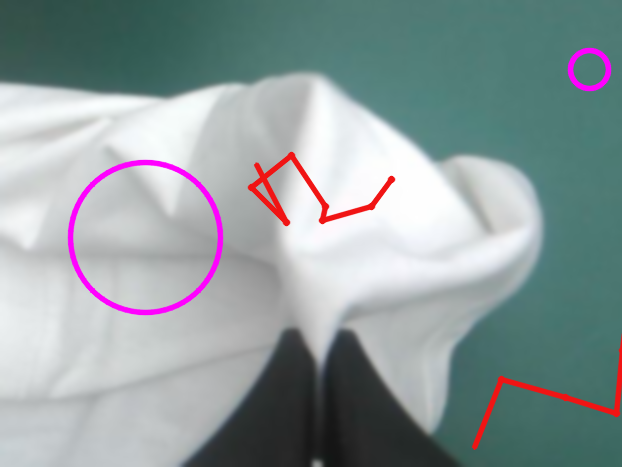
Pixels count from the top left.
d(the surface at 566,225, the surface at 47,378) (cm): 19.0
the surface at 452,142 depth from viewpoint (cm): 21.9
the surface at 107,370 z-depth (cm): 20.8
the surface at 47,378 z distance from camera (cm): 20.7
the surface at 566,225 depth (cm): 21.5
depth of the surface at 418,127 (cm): 21.9
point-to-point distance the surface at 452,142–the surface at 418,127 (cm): 1.3
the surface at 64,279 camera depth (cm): 21.1
